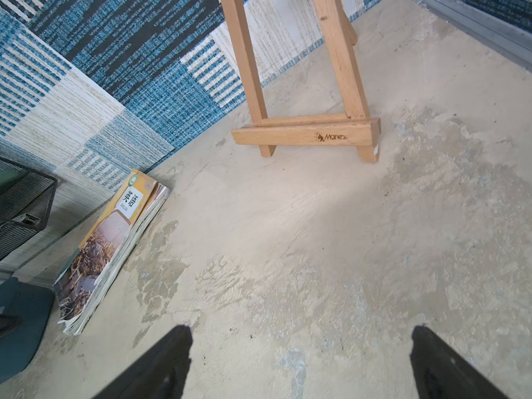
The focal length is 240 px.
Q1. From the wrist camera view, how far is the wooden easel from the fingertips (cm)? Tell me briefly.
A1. Right now, the wooden easel is 18.2 centimeters from the gripper tips.

